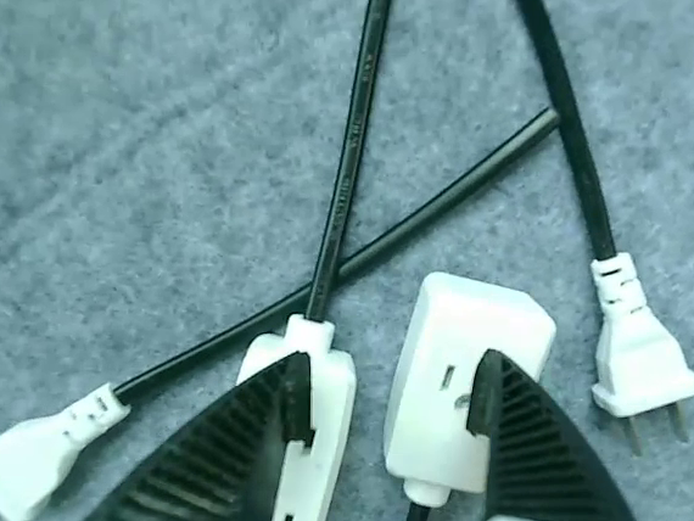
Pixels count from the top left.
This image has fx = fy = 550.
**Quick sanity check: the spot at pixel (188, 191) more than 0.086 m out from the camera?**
Yes

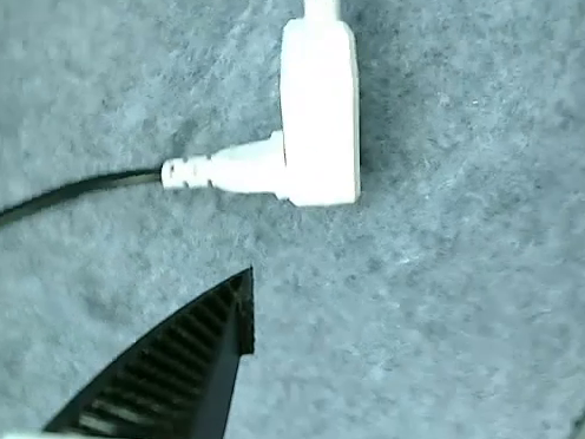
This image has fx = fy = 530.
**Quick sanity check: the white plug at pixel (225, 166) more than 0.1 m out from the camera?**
Yes

